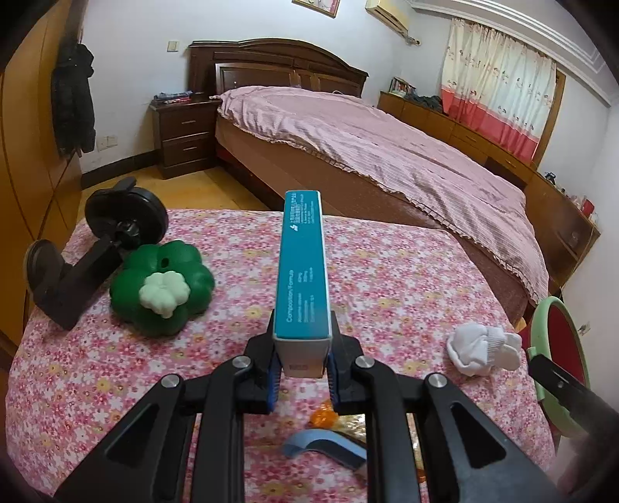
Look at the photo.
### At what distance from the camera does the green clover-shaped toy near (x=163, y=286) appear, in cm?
The camera is 14.5 centimetres from the green clover-shaped toy near (x=163, y=286).

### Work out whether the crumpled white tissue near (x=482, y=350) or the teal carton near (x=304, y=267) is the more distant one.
Farther: the crumpled white tissue

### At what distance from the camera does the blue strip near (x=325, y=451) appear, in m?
Its depth is about 0.112 metres.

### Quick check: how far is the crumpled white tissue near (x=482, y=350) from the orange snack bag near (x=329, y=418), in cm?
Somewhere around 13.9 centimetres.

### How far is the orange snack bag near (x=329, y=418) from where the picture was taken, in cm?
12.3 centimetres from the camera.

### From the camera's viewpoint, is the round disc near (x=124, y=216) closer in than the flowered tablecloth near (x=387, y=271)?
Yes

